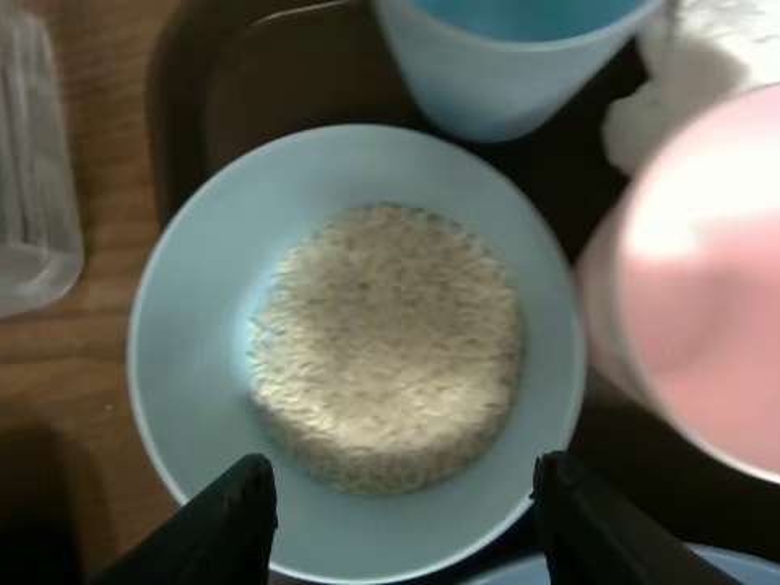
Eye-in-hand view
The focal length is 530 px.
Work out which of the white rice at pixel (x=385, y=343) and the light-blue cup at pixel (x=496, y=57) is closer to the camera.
the light-blue cup
